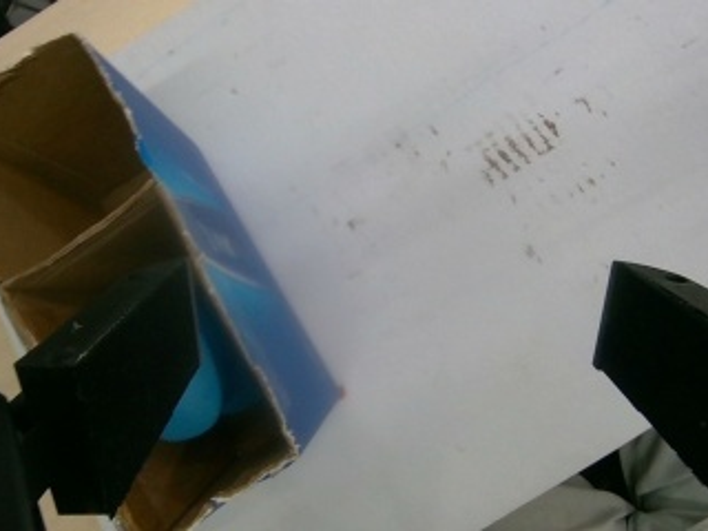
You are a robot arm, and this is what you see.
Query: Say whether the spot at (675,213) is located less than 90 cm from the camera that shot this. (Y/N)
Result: Y
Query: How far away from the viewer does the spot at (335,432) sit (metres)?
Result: about 0.379 m
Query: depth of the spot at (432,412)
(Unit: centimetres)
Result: about 37.6 cm
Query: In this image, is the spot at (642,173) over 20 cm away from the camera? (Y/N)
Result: Y
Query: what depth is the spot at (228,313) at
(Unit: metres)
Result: about 0.232 m
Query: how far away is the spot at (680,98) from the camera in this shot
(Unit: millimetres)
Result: about 384 mm
